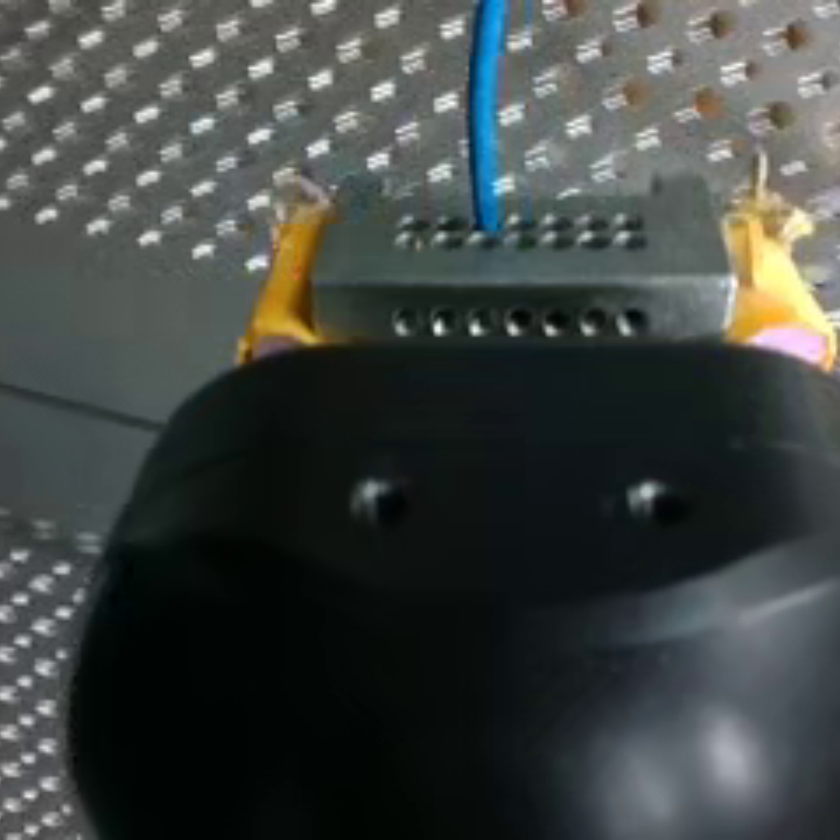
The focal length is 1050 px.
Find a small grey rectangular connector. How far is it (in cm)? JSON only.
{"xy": [600, 267], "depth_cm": 11.9}
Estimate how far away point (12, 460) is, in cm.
40.5
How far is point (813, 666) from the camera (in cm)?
7.1
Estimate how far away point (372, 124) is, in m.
0.32
